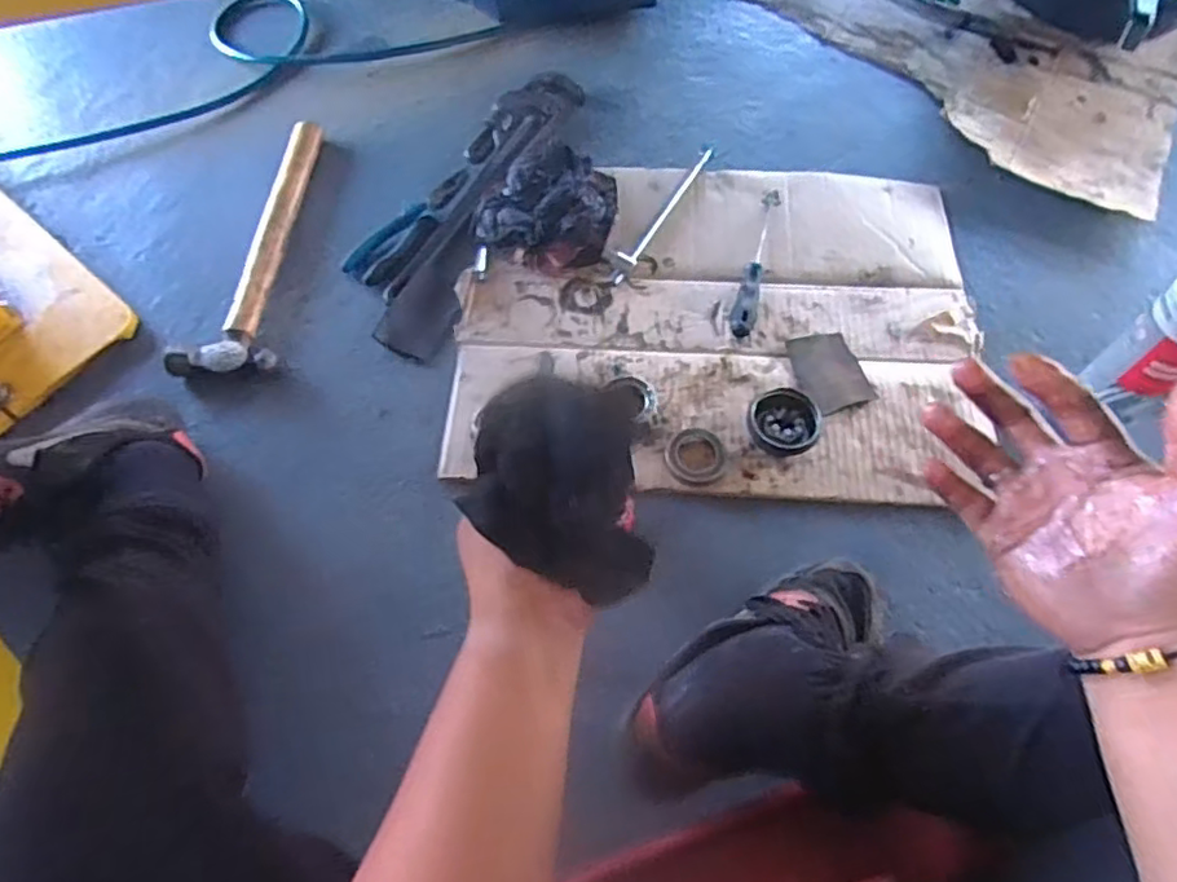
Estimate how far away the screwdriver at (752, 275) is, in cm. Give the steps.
Edge pixels: (767, 226), (731, 334)
Actual size across the line of sight ≈ 13.3 cm
Apparent size = √((767 − 731)² + (334 − 226)²) = 114 px
Focal length ≈ 730 px
Distance = focal length × actual size ÷ apparent size = 730 × 13.3 ÷ 114 = 85.2 cm
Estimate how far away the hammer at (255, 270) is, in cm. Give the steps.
Edge pixels: (321, 127), (178, 378)
Actual size across the line of sight ≈ 35.7 cm
Apparent size = √((321 − 178)² + (378 − 127)²) = 289 px
Distance = focal length × actual size ÷ apparent size = 730 × 35.7 ÷ 289 = 90.2 cm
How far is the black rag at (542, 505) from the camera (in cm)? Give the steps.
Edge pixels: (589, 385), (590, 606)
Actual size across the line of sight ≈ 13.0 cm
Apparent size = √((590 − 589)² + (606 − 385)²) = 221 px
Distance = focal length × actual size ÷ apparent size = 730 × 13.0 ÷ 221 = 42.9 cm
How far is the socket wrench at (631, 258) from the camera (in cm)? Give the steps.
Edge pixels: (710, 147), (612, 284)
Actual size across the line of sight ≈ 20.7 cm
Apparent size = √((710 − 612)² + (284 − 147)²) = 168 px
Distance = focal length × actual size ÷ apparent size = 730 × 20.7 ÷ 168 = 89.9 cm
